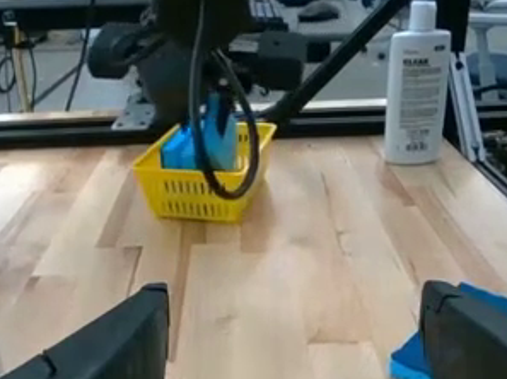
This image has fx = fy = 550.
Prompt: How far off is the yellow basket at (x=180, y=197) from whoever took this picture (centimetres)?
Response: about 53.6 centimetres

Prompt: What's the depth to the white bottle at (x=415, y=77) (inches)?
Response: about 24.7 inches

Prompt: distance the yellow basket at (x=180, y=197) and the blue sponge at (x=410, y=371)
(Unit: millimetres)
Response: about 282 millimetres

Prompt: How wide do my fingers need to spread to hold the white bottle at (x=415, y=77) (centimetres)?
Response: about 6.7 centimetres

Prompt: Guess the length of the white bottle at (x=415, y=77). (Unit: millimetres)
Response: about 181 millimetres

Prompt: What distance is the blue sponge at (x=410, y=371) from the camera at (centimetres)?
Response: about 33.7 centimetres

